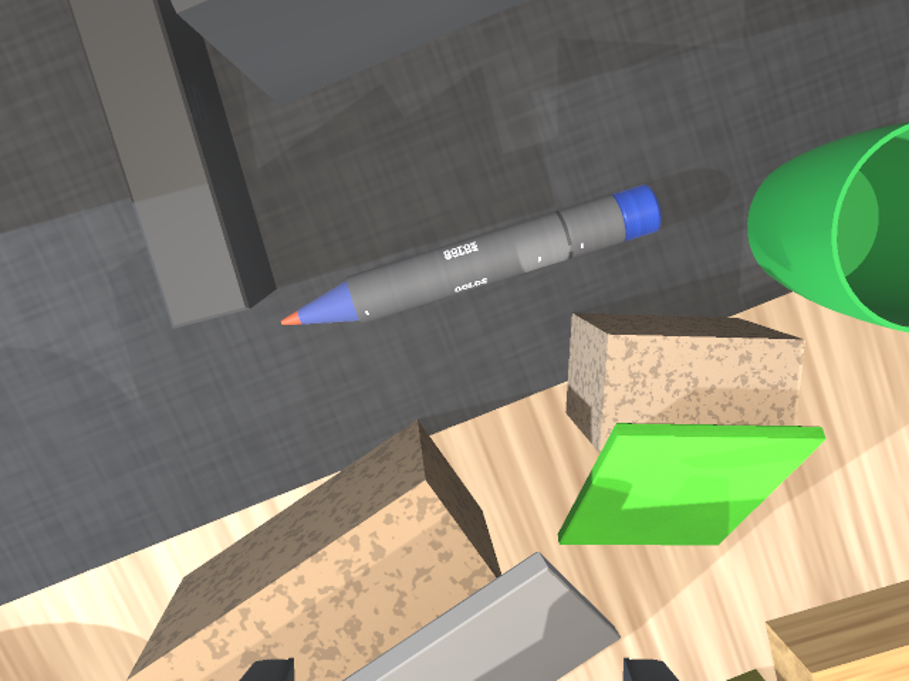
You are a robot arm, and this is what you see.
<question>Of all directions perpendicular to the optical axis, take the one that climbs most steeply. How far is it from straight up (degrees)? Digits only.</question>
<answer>79</answer>
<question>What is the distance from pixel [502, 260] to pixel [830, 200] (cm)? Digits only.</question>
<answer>9</answer>
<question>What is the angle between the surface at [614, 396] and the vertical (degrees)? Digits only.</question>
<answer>90</answer>
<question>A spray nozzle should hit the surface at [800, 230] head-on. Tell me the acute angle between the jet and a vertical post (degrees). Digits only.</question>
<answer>88</answer>
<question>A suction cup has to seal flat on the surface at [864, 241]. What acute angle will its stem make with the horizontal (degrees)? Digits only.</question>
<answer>89</answer>
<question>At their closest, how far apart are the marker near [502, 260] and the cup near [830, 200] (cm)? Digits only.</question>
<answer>3</answer>
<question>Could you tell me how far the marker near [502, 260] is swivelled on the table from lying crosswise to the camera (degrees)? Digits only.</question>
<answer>17</answer>
